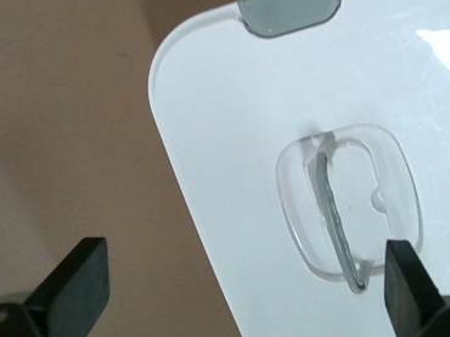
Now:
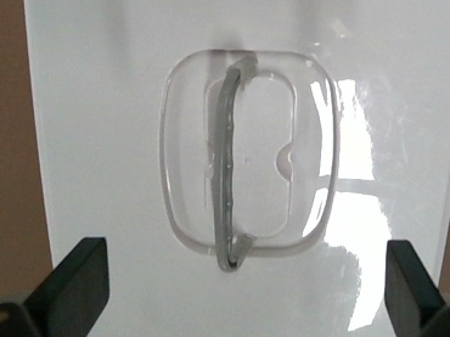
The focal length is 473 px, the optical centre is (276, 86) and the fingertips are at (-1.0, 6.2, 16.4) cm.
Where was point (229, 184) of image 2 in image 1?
[341, 229]
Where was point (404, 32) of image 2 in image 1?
[436, 85]
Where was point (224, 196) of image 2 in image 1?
[340, 239]
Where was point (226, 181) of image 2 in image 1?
[338, 230]
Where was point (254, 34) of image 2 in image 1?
[327, 120]
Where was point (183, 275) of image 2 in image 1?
[327, 301]
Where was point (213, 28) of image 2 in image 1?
[296, 124]
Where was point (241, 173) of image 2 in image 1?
[347, 218]
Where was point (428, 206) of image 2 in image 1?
out of view
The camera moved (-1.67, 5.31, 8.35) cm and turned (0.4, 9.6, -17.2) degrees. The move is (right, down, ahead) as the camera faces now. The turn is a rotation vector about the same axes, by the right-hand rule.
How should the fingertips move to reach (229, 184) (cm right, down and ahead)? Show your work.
Same point in image 1: (341, 229)
Lens distortion: small
With the camera's turn undone = (341, 229) rotated by (-0.4, -9.6, 17.2) degrees = (217, 233)
Shift in y = 233 - 184 = 49 px
Pixels from centre = 233 - 86 = 147 px
Depth = (focal length × move down - pixels from centre × move ahead) / shift = (473 × 5.31 - 147 × 8.35) / 49 = (2511.63 - 1227.45) / 49 = 1284.18 / 49 = 26.2 cm
Right of the camera = (x - centre x) × depth / focal length = (229 - 276) × 26.2 / 473 = -2.6 cm
Down from the camera = (y - centre y) × depth / focal length = (184 - 86) × 26.2 / 473 = 5.4 cm
From the fingertips = (right, down, depth) - fingertips = (-2.6, 5.4, 26.2) - (-1.0, 6.2, 16.4) = (-1.6, -0.8, 9.8) cm
Is that point where the fingertips would close? no
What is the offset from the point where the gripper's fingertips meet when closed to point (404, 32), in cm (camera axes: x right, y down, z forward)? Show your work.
Same point in image 1: (436, 85)
Lens distortion: small
With the camera's turn undone = (436, 85) rotated by (-0.4, -9.6, 17.2) degrees = (346, 122)
Shift in y = 122 - 32 = 90 px
Pixels from centre = 122 - 86 = 36 px
Depth = (focal length × move down - pixels from centre × move ahead) / shift = (473 × 5.31 - 36 × 8.35) / 90 = (2511.63 - 300.6) / 90 = 2211.03 / 90 = 24.6 cm
Right of the camera = (x - centre x) × depth / focal length = (404 - 276) × 24.6 / 473 = 6.7 cm
Down from the camera = (y - centre y) × depth / focal length = (32 - 86) × 24.6 / 473 = -2.8 cm
From the fingertips = (right, down, depth) - fingertips = (6.7, -2.8, 24.6) - (-1.0, 6.2, 16.4) = (7.7, -9.0, 8.2) cm
Is that point where the fingertips would close? no
